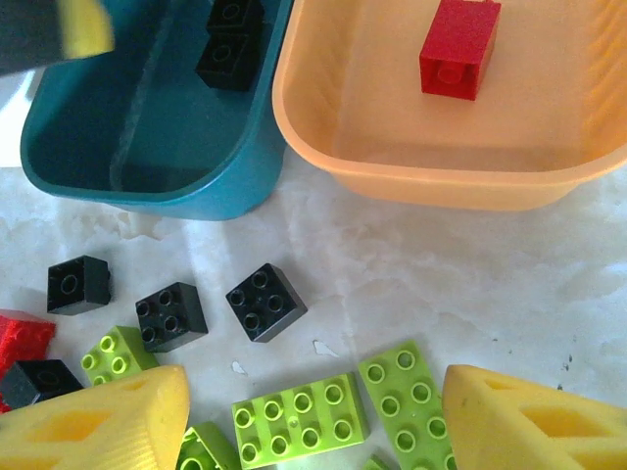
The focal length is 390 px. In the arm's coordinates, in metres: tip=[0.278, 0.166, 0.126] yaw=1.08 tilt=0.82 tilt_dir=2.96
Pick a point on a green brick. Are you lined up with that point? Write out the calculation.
Green brick: at (318, 416)
Spot straight below the gripper: (381, 376)
Offset right in the image ≈ -0.030 m
Offset up in the image ≈ -0.018 m
Image right, in the arm's axes = (cos(yaw), sin(yaw)) = (cos(1.08), sin(1.08)) = (0.471, 0.882)
Image up, in the arm's axes = (-sin(yaw), cos(yaw)) = (-0.882, 0.471)
Move = offset right × image right + offset up × image up = -0.030 × (0.471, 0.882) + (-0.018) × (-0.882, 0.471) = (0.002, -0.035) m
Target = tip + move = (0.278, 0.166) + (0.002, -0.035) = (0.280, 0.131) m
Length of the move = √(0.002² + (-0.035)²) = 0.035 m
Lined up (within 0.02 m)? 0.035 ≥ 0.02, so no
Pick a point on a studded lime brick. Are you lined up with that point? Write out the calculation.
Studded lime brick: at (120, 356)
Spot straight below the gripper: (381, 376)
Offset right in the image ≈ -0.151 m
Offset up in the image ≈ 0.010 m
Image right, in the arm's axes = (cos(yaw), sin(yaw)) = (cos(1.08), sin(1.08)) = (0.471, 0.882)
Image up, in the arm's axes = (-sin(yaw), cos(yaw)) = (-0.882, 0.471)
Move = offset right × image right + offset up × image up = -0.151 × (0.471, 0.882) + 0.010 × (-0.882, 0.471) = (-0.080, -0.128) m
Target = tip + move = (0.278, 0.166) + (-0.080, -0.128) = (0.198, 0.038) m
Length of the move = √((-0.080)² + (-0.128)²) = 0.151 m
Lined up (within 0.02 m)? 0.151 ≥ 0.02, so no
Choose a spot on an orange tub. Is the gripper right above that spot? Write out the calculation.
Orange tub: at (543, 131)
Spot straight below the gripper: (381, 376)
Offset right in the image ≈ 0.093 m
Offset up in the image ≈ 0.123 m
Image right, in the arm's axes = (cos(yaw), sin(yaw)) = (cos(1.08), sin(1.08)) = (0.471, 0.882)
Image up, in the arm's axes = (-sin(yaw), cos(yaw)) = (-0.882, 0.471)
Move = offset right × image right + offset up × image up = 0.093 × (0.471, 0.882) + 0.123 × (-0.882, 0.471) = (-0.065, 0.140) m
Target = tip + move = (0.278, 0.166) + (-0.065, 0.140) = (0.213, 0.306) m
Length of the move = √((-0.065)² + 0.140²) = 0.154 m
Lined up (within 0.02 m)? 0.154 ≥ 0.02, so no
